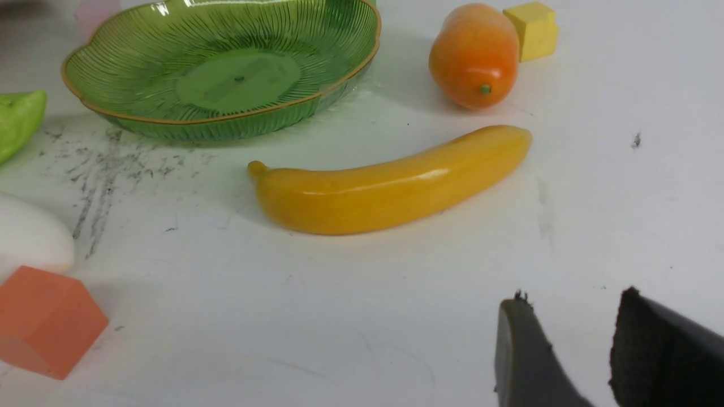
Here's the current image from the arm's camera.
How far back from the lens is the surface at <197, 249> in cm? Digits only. 30.2
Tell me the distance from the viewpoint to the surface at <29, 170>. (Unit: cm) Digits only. 36.8
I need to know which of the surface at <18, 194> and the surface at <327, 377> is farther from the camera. surface at <18, 194>
